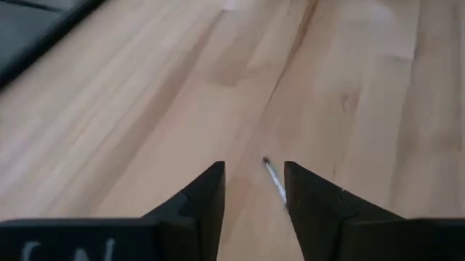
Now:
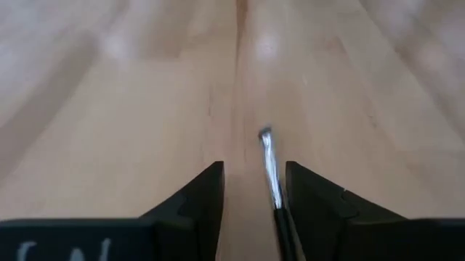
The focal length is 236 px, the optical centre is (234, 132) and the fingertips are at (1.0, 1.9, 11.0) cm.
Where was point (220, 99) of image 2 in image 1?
[247, 128]
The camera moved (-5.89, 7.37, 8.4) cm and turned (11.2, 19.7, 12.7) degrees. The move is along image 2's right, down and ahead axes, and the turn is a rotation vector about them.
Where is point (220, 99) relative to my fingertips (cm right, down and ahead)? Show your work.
Match in image 1: (247, 128)
Lens distortion: small
Corrected for the turn = (247, 128) rotated by (-11.2, -19.7, -12.7) degrees = (168, 182)
Shift in y = 182 - 99 = 83 px
Pixels from centre = 182 - 132 = 50 px
Depth = (focal length · move down - pixels from centre · move ahead) / shift = (236 · 7.37 - 50 · 8.4) / 83 = (1739.32 - 420) / 83 = 1319.32 / 83 = 15.9 cm
Right of the camera = (x - centre x) · depth / focal length = (220 - 234) · 15.9 / 236 = -0.9 cm
Down from the camera = (y - centre y) · depth / focal length = (99 - 132) · 15.9 / 236 = -2.2 cm
From the fingertips = (right, down, depth) - fingertips = (-0.9, -2.2, 15.9) - (1.0, 1.9, 11.0) = (-1.9, -4.1, 4.9) cm
Between the fingers? no
